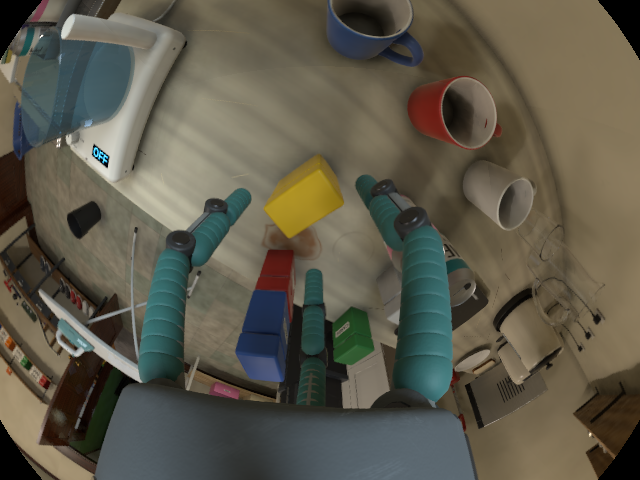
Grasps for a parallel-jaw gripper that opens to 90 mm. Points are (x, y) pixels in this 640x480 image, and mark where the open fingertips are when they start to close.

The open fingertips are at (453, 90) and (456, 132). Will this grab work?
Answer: No

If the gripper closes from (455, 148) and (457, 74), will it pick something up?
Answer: Yes

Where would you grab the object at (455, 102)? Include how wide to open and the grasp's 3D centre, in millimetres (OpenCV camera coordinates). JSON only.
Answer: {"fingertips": [[451, 73], [455, 149]], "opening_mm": 90, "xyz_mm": [151, -144, 186]}

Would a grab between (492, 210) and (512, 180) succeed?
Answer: No

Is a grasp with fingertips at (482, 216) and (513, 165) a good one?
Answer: Yes

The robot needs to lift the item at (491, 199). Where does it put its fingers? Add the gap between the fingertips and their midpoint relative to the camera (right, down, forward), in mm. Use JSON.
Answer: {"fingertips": [[489, 222], [515, 168]], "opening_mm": 90, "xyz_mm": [263, -63, 237]}

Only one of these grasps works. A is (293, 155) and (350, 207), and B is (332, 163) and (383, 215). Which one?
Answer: A

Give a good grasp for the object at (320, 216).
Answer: [[291, 160], [313, 228]]

